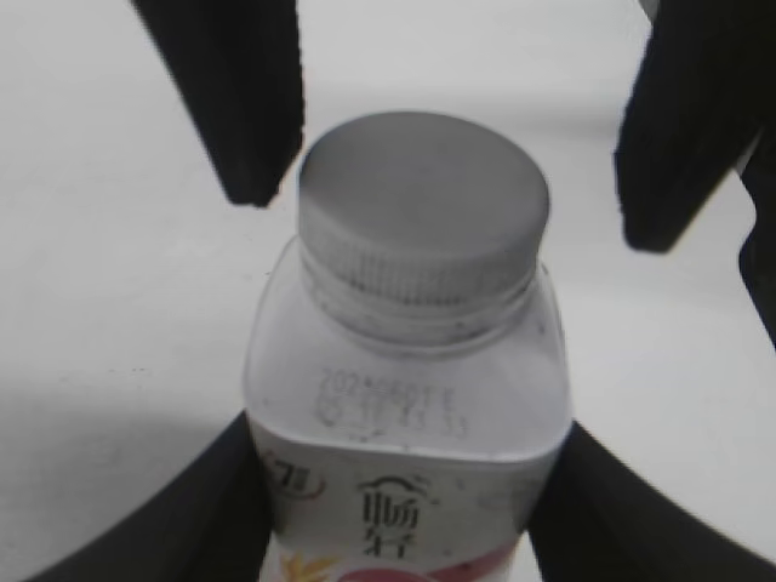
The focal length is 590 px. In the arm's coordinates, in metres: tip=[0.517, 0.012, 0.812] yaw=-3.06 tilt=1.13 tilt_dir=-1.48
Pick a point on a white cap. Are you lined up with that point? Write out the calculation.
White cap: pixel (423, 195)
Spot straight below the gripper: (401, 447)
Offset right in the picture ≈ 0.003 m
Offset up in the picture ≈ 0.009 m
Picture right, in the arm's axes = (cos(yaw), sin(yaw)) = (cos(-3.06), sin(-3.06)) = (-0.997, -0.082)
Picture up, in the arm's axes = (-sin(yaw), cos(yaw)) = (0.082, -0.997)
Move = offset right × picture right + offset up × picture up = 0.003 × (-0.997, -0.082) + 0.009 × (0.082, -0.997) = (-0.002, -0.009) m
Target = tip + move = (0.517, 0.012) + (-0.002, -0.009) = (0.515, 0.003) m
Length of the move = √((-0.002)² + (-0.009)²) = 0.009 m
Lined up (within 0.02 m)? 0.009 < 0.02, so yes
